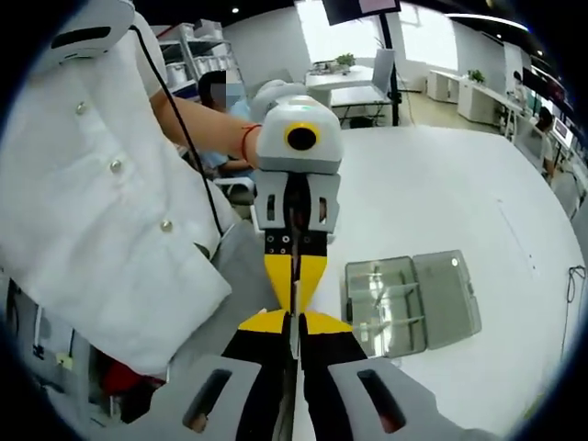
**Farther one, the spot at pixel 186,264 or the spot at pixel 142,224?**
The spot at pixel 186,264.

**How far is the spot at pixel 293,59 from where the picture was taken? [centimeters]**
290.1 cm.

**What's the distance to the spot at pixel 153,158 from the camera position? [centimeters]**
16.1 cm.

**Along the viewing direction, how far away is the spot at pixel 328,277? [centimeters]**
34.3 cm.

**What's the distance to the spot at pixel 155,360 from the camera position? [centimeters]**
13.2 cm.

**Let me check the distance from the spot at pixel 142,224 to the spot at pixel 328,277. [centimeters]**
30.3 cm.

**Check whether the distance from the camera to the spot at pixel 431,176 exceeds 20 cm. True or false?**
True.

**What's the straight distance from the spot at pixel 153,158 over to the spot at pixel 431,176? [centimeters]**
61.3 cm.

